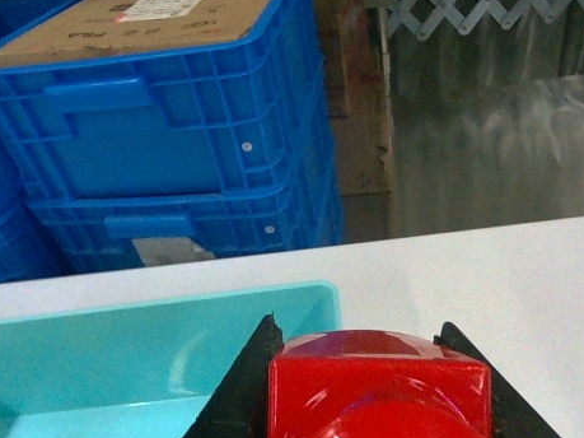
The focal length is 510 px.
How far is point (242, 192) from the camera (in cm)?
54.5
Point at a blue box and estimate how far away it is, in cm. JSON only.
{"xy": [66, 405], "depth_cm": 41.0}
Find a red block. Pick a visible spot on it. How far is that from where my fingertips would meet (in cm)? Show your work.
Where the fingertips would meet: pixel (353, 339), depth ≈ 10.1 cm
Red block: pixel (381, 416), depth ≈ 6.2 cm
Forward = object depth - fingertip depth = 6.2 - 10.1 = -3.9 cm
Right of the fingertips ≈ 0.0 cm
Down from the fingertips ≈ 0.0 cm
Total distance = √(forward² + right² + down²) = √((-3.9)² + 0.0² + 0.0²) = 3.9 cm
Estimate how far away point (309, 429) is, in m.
0.070
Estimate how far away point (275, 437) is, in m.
0.071
